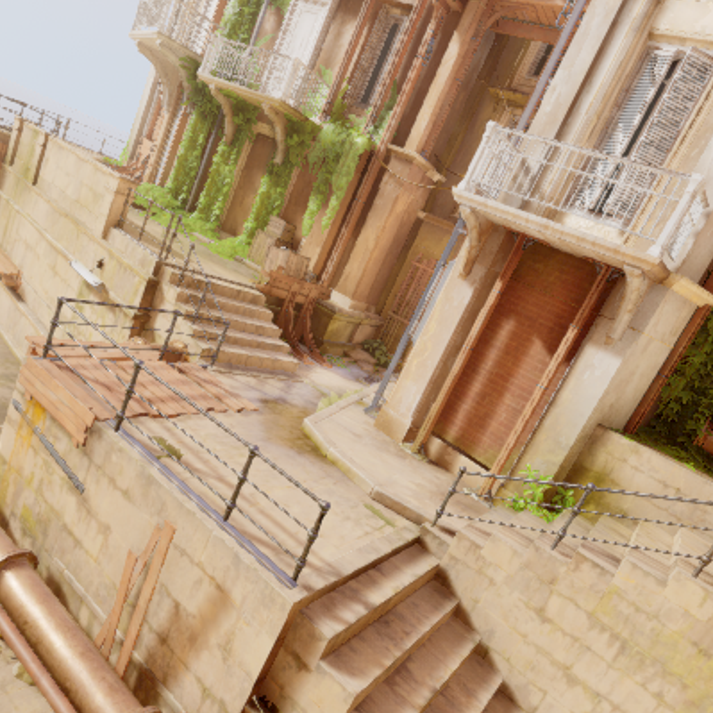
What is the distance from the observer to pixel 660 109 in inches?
365

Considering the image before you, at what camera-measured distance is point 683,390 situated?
9953mm

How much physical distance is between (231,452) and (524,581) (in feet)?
14.0

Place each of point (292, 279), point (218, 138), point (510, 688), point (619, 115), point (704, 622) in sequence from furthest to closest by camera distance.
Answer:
point (218, 138) > point (292, 279) > point (619, 115) > point (510, 688) > point (704, 622)

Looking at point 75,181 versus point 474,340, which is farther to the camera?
point 75,181

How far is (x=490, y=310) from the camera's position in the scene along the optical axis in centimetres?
1019

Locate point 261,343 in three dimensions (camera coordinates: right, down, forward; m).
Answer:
(-2.13, -0.25, 12.62)

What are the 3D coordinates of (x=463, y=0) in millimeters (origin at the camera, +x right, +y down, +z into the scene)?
(2709, -9122, 15412)

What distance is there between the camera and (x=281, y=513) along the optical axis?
22.8 ft

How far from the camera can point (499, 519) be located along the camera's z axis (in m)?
8.91

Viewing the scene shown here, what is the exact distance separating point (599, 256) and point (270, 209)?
37.7 feet

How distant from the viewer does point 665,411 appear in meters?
9.99

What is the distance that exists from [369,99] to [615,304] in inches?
437

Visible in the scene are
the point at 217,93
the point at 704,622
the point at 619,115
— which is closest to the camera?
the point at 704,622

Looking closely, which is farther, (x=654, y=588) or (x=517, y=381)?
(x=517, y=381)

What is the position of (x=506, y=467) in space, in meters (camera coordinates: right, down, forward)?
(2.63, 1.99, 10.22)

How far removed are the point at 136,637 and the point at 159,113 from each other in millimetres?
21990

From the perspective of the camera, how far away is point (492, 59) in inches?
648

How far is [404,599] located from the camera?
283 inches

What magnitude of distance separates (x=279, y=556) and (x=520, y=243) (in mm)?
6633

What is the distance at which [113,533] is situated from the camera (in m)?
6.80

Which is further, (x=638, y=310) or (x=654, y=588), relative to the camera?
(x=638, y=310)

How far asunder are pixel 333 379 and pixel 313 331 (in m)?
2.40
